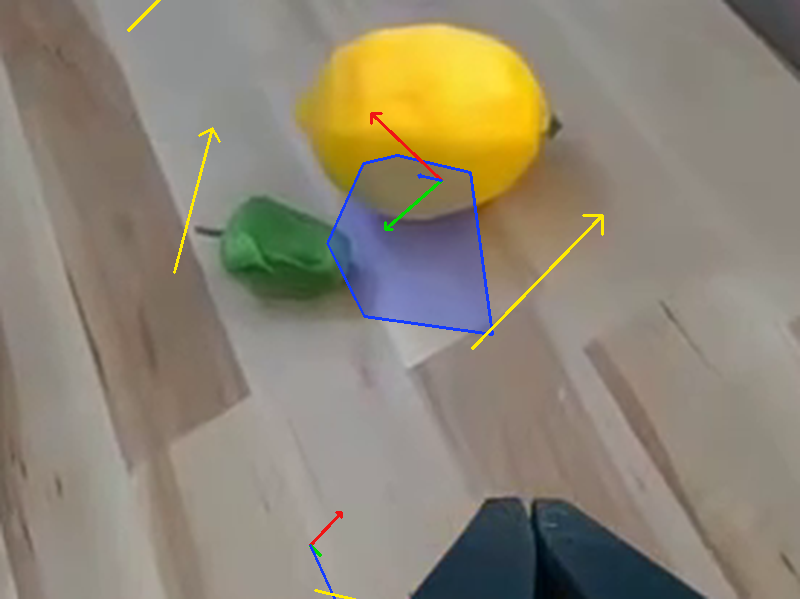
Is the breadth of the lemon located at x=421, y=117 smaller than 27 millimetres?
No

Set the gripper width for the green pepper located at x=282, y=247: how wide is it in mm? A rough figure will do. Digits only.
26

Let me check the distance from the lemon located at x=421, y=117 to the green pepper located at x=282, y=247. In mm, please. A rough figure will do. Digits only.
58

